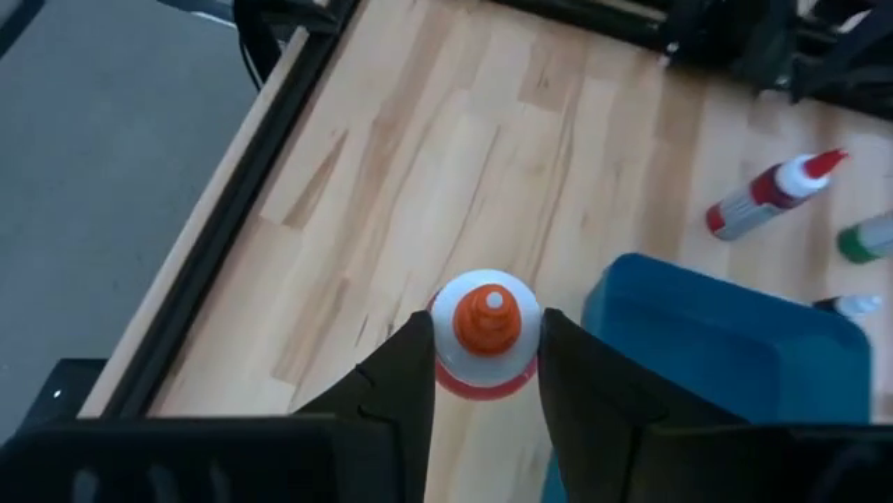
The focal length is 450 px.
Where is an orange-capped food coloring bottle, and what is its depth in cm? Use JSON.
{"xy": [484, 309], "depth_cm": 9.8}
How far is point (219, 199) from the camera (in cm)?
37.3
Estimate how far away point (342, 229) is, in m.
0.386
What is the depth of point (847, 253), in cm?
39.6
